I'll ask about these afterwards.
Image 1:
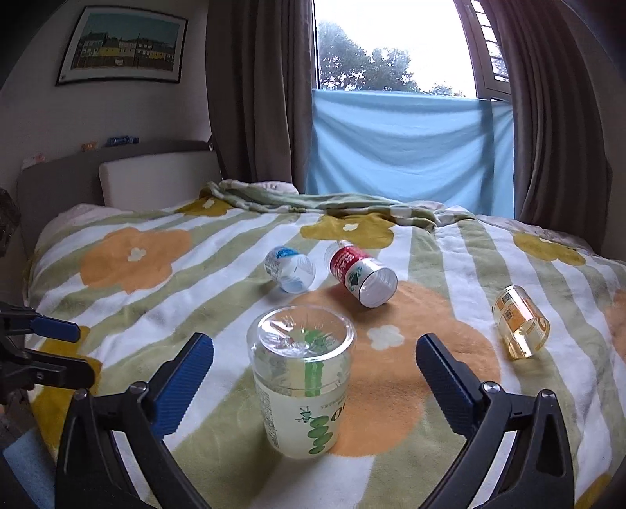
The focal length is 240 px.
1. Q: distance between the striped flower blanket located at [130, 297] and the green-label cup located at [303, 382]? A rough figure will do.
397 millimetres.
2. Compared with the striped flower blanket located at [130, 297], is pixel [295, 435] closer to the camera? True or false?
True.
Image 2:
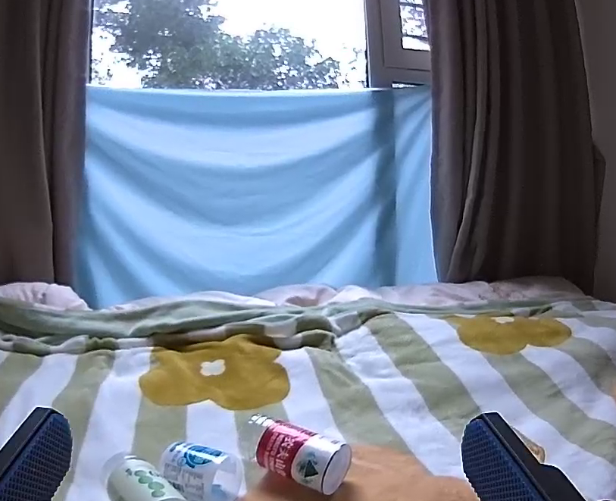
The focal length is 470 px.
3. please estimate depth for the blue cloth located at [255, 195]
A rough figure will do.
1318 millimetres.
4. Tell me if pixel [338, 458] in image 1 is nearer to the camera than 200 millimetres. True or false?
True.
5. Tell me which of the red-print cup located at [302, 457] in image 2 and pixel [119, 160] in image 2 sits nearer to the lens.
The red-print cup located at [302, 457] in image 2.
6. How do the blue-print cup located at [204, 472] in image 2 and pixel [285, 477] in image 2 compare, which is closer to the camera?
The blue-print cup located at [204, 472] in image 2.
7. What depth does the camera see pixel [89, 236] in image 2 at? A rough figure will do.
1217 millimetres.
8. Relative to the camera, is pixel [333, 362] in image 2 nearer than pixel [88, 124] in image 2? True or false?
True.
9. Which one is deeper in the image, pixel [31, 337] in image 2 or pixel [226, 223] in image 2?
Pixel [226, 223] in image 2.
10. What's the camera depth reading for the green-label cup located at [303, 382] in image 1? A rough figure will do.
110 millimetres.
